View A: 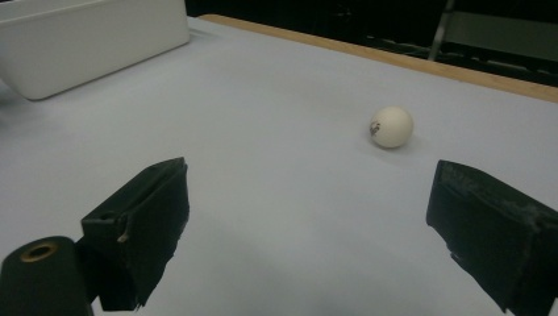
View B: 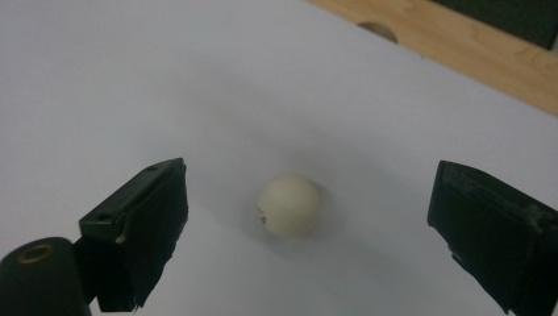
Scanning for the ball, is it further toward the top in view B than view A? No
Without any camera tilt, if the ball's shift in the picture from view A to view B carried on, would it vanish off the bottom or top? Bottom
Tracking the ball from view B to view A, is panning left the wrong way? Yes
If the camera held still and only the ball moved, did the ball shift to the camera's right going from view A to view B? No
